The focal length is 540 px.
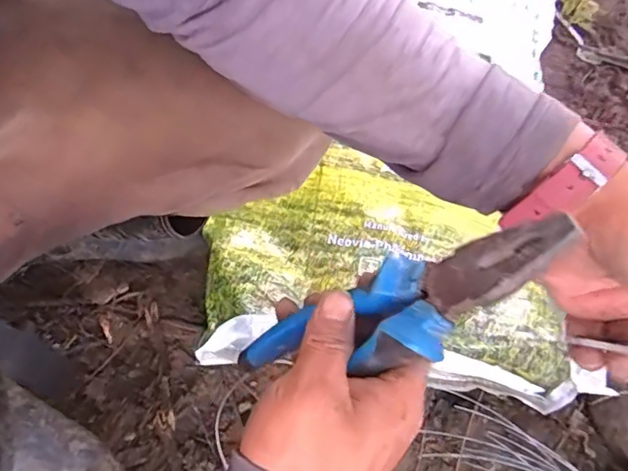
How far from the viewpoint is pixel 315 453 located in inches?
8.88

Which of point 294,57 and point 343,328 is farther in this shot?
point 294,57

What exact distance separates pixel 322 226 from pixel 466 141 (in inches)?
13.86

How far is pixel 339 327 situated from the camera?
0.866ft

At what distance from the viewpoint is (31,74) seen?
0.364 metres

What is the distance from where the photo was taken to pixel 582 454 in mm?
583

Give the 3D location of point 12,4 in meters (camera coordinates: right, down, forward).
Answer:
(-0.223, -0.171, 0.383)

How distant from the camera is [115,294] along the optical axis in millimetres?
644

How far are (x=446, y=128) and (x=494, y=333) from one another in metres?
0.335

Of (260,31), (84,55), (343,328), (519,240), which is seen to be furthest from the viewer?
(84,55)

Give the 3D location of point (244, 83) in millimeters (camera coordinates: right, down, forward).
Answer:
(-44, -96, 335)

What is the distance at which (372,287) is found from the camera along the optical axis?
10.52 inches

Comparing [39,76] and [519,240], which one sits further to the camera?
[39,76]

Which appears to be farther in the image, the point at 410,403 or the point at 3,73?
the point at 3,73

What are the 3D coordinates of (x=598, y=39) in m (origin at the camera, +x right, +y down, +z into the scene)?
(0.487, -0.337, 0.958)

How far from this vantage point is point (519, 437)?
57.7cm

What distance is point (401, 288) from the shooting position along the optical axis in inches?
10.25

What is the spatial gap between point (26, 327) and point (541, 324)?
577mm

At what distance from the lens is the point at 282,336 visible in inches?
12.13

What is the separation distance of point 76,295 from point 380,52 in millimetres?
505

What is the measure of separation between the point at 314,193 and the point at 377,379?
1.355 ft

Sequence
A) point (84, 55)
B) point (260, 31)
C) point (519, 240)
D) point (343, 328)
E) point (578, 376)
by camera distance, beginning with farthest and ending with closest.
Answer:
point (578, 376)
point (84, 55)
point (260, 31)
point (343, 328)
point (519, 240)

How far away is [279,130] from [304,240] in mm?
268
